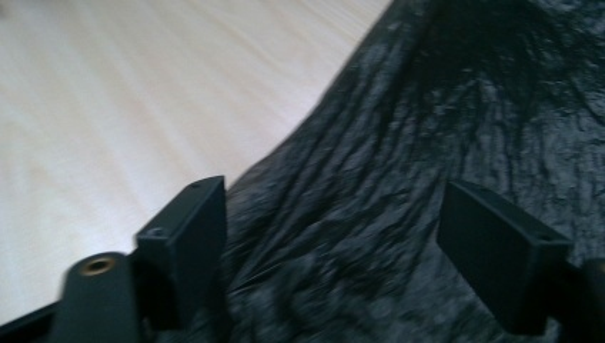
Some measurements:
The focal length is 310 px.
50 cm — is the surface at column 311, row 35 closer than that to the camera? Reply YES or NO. YES
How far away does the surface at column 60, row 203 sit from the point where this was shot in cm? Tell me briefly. The surface at column 60, row 203 sits about 15.9 cm away.
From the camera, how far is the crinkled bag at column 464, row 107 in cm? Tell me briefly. It's 19.4 cm away.
